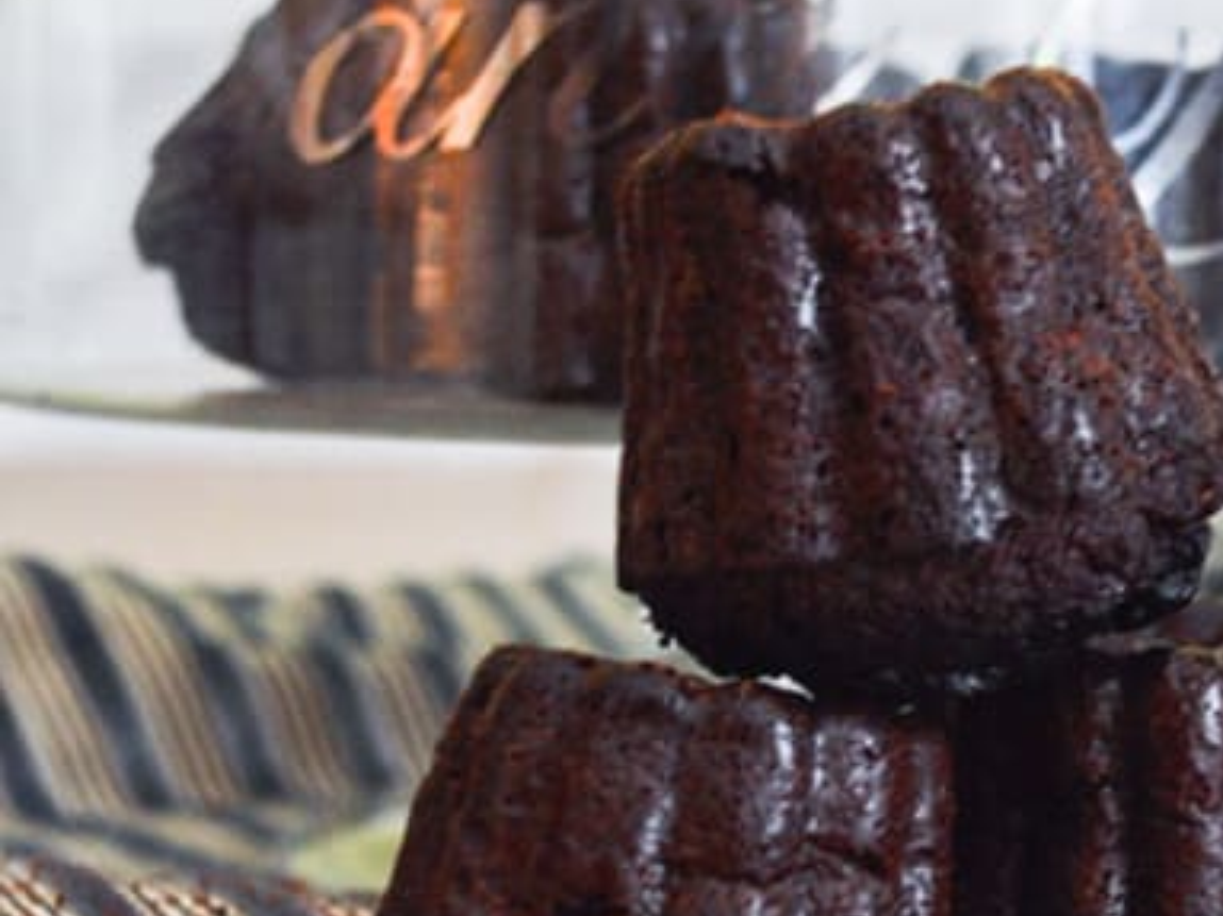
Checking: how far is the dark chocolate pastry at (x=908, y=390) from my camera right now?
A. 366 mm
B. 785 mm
A
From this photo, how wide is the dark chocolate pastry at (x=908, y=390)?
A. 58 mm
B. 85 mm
A
